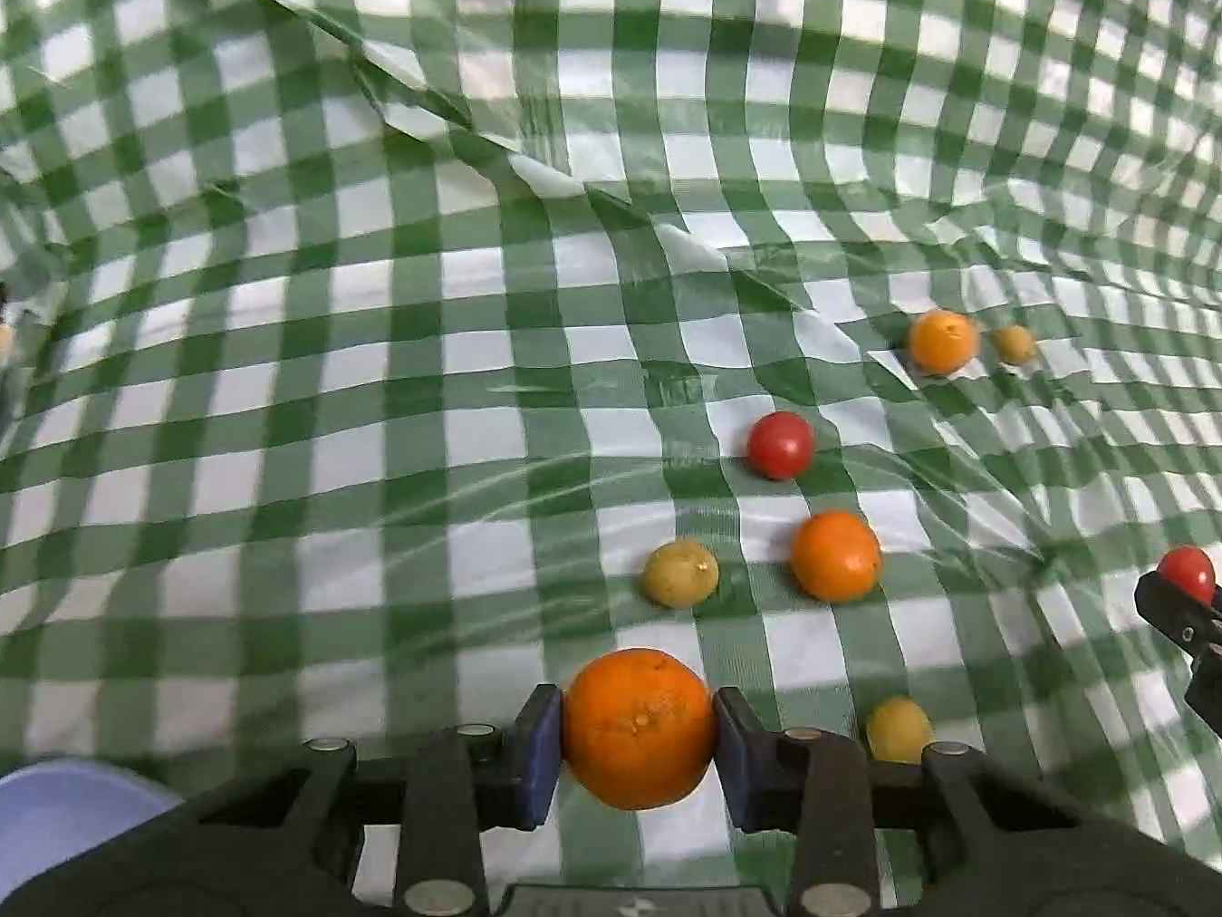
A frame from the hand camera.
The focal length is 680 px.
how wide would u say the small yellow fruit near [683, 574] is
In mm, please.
30
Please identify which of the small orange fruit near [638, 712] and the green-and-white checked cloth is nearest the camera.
small orange fruit
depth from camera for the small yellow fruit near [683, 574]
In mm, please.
257
